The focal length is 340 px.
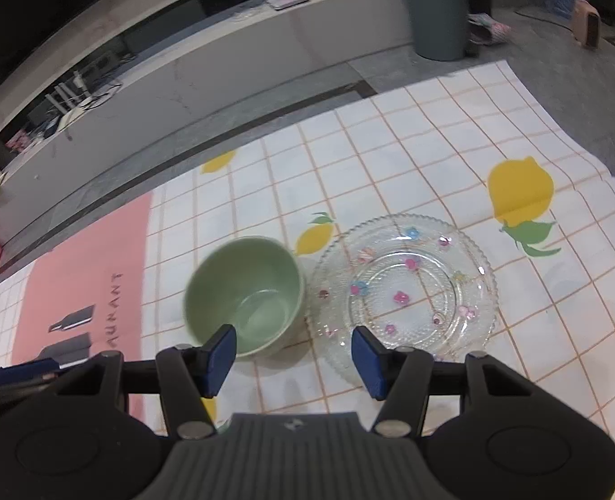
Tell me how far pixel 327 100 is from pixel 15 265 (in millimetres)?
1714

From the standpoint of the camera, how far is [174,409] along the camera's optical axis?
0.204ft

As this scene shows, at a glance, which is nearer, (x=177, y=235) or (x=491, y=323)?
(x=491, y=323)

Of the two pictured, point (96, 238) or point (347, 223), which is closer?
point (347, 223)

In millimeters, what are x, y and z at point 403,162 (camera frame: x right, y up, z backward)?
(102, 93, -341)

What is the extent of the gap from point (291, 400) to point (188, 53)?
4.279ft

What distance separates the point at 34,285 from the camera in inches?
16.72

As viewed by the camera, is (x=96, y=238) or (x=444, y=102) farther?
(x=96, y=238)

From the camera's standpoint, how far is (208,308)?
0.870ft

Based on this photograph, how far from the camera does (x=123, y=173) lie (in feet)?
4.28

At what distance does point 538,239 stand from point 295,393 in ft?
0.81

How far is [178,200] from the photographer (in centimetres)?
41.0

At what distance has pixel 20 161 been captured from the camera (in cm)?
120.5

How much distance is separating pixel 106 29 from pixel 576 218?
1709 mm

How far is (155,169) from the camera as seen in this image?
1.23 metres

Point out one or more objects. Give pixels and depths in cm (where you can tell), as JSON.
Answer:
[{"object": "green bowl", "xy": [246, 295], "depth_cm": 28.4}, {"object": "glass plate", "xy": [408, 291]}]

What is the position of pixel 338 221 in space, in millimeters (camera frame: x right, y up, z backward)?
(30, 27, -321)

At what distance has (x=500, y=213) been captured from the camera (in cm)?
27.6
